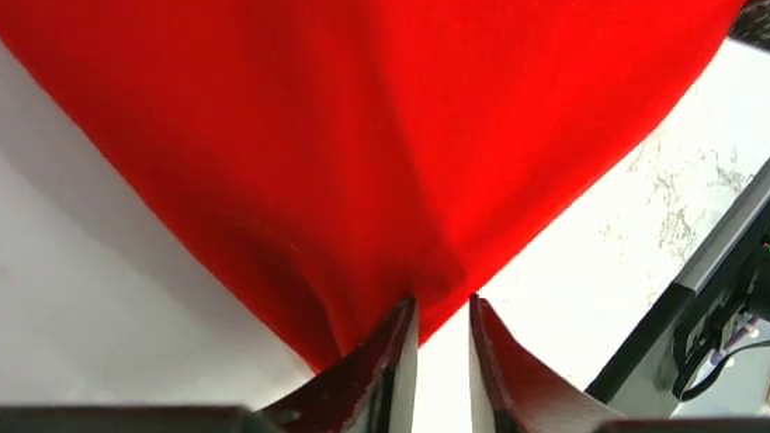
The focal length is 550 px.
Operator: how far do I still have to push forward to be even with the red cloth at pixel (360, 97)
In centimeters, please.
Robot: 1.8 cm
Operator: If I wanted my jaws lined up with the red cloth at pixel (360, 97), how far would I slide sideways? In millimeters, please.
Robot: left: 16 mm
